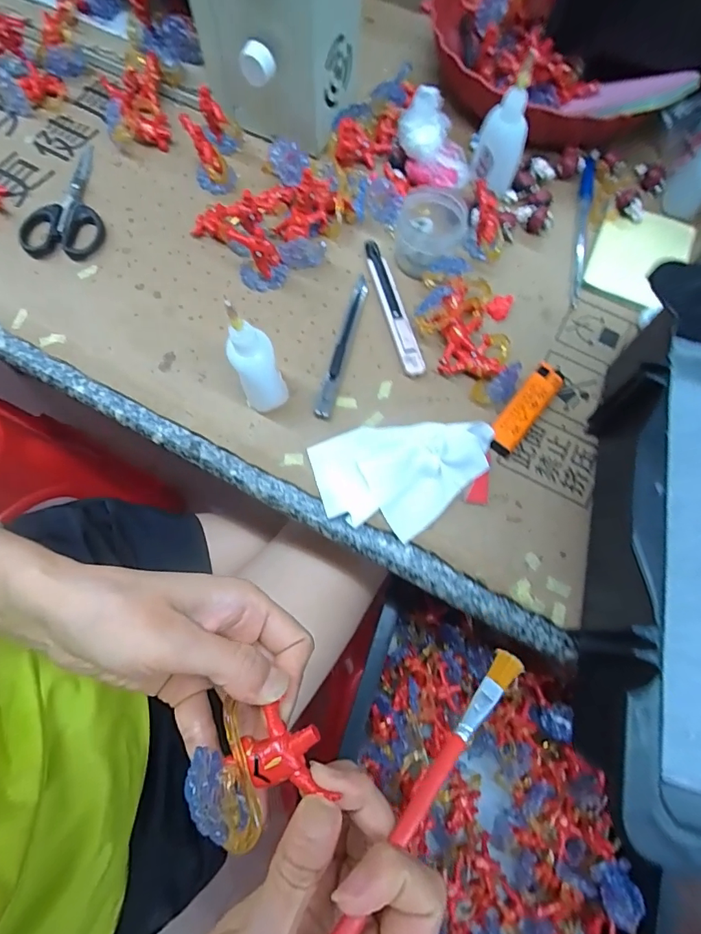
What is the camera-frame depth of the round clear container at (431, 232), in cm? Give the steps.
Opposite edges: (420, 187), (419, 278)
Real span across the view: about 7.3 cm
Span in pixels = sqrt((420 - 419)^2 + (278 - 187)^2) = 91 px
Focal length: about 460 px
Distance = focal length * real span / span in pixels = 460 * 7.3 / 91 = 36.9 cm
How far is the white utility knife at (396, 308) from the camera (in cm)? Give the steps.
Opposite edges: (368, 240), (418, 376)
Real span across the view: about 11.7 cm
Span in pixels = sqrt((418 - 368)^2 + (376 - 240)^2) = 145 px
Distance = focal length * real span / span in pixels = 460 * 11.7 / 145 = 37.1 cm
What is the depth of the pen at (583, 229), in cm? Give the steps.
Opposite edges: (588, 156), (576, 300)
Real span across the view: about 12.8 cm
Span in pixels = sqrt((588 - 576)^2 + (300 - 156)^2) = 144 px
Distance = focal length * real span / span in pixels = 460 * 12.8 / 144 = 40.9 cm
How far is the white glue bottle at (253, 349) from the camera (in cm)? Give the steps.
Opposite edges: (225, 299), (274, 410)
Real span across the view: about 7.9 cm
Span in pixels = sqrt((274 - 225)^2 + (410 - 299)^2) = 121 px
Distance = focal length * real span / span in pixels = 460 * 7.9 / 121 = 30.0 cm
